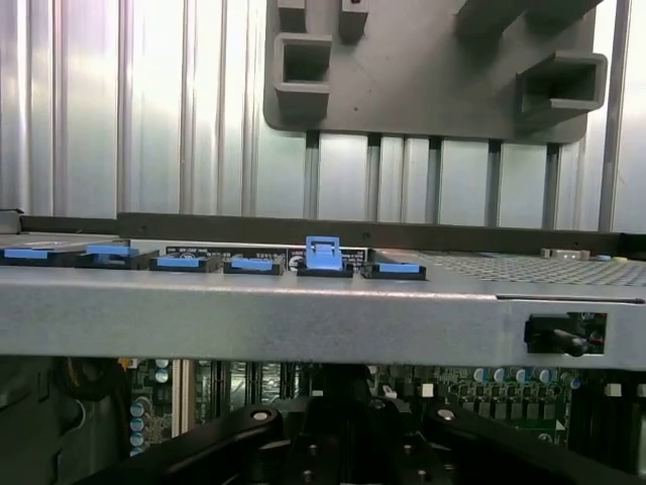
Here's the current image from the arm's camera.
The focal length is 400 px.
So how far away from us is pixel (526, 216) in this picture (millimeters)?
The camera is 261 millimeters from pixel (526, 216).
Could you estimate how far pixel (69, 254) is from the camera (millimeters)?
About 108 millimeters from the camera.
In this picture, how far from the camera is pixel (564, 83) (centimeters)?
The camera is 23 centimeters from pixel (564, 83).
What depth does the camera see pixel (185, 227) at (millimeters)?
Depth: 238 millimeters.
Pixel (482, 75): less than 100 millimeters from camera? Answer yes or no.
no
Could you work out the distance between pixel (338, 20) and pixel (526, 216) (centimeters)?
~17 centimeters
